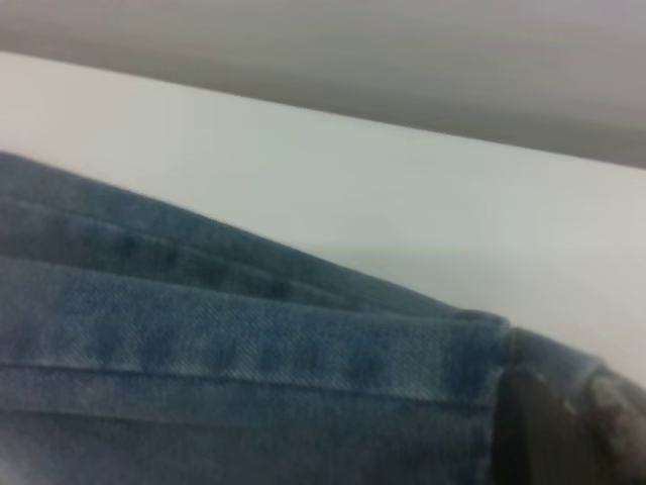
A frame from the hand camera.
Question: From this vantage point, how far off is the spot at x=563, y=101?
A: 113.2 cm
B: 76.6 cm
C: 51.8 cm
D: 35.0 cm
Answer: D

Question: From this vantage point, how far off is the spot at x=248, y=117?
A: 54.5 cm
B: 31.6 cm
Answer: B

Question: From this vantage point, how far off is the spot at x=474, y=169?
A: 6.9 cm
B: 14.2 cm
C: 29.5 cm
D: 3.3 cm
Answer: C

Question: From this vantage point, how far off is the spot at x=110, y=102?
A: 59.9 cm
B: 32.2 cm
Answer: B

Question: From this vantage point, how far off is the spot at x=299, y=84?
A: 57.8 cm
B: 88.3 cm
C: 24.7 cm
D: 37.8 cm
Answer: D

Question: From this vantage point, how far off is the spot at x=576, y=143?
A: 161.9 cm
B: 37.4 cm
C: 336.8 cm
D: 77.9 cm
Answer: B

